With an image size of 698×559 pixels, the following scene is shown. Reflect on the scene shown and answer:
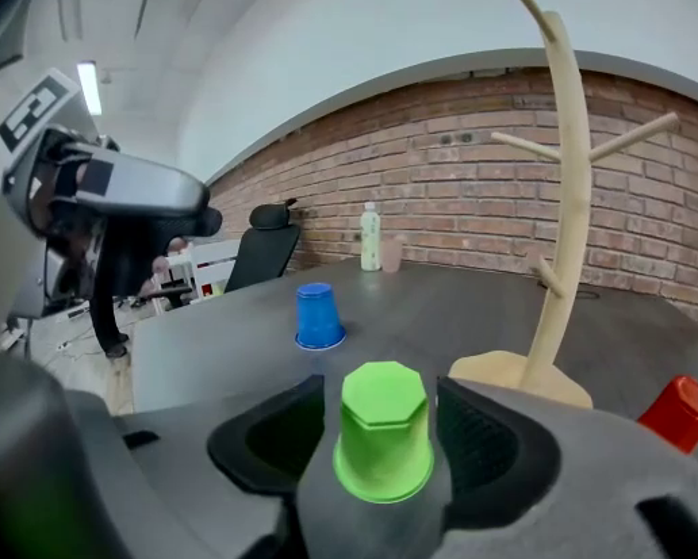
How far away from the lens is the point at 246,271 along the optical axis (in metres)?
1.053

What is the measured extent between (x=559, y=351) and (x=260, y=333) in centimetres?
45.5

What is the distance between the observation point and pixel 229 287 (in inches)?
43.86

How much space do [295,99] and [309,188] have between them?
45.2 cm

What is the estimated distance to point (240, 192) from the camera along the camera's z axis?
160.2 centimetres

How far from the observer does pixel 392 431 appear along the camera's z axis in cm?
8.3

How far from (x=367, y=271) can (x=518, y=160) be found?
601 millimetres

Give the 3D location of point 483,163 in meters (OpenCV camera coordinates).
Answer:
(0.418, -0.374, 0.508)

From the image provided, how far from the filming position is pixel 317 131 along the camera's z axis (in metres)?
0.912

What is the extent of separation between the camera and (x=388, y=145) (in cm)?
70.1

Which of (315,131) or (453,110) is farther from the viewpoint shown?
(315,131)

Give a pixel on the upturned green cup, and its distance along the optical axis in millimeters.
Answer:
(384,443), 85 millimeters

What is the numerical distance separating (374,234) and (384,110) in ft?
1.768

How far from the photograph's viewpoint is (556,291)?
9.6 cm

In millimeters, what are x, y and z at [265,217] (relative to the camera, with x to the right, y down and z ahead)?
(-453, -332, 1054)

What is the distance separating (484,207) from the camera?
1.783ft

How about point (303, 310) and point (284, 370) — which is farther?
point (303, 310)

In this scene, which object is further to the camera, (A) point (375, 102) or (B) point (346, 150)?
(B) point (346, 150)
